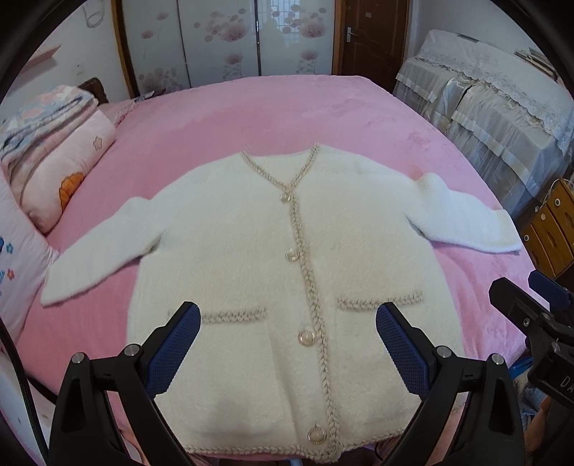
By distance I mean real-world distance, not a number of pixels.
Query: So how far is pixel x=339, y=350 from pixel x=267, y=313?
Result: 110 millimetres
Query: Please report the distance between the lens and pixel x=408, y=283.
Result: 309 millimetres
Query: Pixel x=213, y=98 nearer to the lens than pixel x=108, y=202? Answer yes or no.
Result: no
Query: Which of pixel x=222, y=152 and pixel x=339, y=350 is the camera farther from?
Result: pixel x=222, y=152
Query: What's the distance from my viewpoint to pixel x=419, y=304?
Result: 287 millimetres
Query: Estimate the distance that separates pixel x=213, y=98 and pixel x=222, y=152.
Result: 631 millimetres
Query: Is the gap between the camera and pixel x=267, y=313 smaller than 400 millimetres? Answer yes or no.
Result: yes
